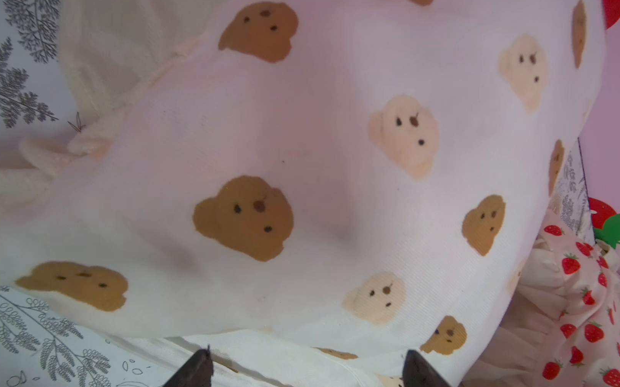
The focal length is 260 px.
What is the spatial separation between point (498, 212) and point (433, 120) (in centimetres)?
7.2

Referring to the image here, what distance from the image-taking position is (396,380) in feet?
0.646

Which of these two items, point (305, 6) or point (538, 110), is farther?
point (538, 110)

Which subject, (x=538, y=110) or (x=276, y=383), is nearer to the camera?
(x=538, y=110)

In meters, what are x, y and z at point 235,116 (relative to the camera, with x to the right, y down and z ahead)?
(-0.031, -0.029, 0.108)

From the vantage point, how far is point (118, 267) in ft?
0.365

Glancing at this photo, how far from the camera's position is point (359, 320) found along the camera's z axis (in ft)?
0.407

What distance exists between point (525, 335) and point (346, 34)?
14.65 inches

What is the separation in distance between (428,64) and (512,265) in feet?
0.469

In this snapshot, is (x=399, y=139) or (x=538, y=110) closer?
(x=399, y=139)

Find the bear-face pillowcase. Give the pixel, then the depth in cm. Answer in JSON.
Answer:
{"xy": [310, 156], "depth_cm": 11.0}

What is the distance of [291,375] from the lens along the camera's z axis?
21.2 centimetres

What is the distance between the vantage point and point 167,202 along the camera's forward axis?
0.106 metres

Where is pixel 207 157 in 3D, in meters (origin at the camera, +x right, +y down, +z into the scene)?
(-0.042, -0.013, 0.106)

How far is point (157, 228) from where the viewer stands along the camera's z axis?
0.107 m

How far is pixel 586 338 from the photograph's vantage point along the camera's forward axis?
255mm

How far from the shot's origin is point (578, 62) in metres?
0.180
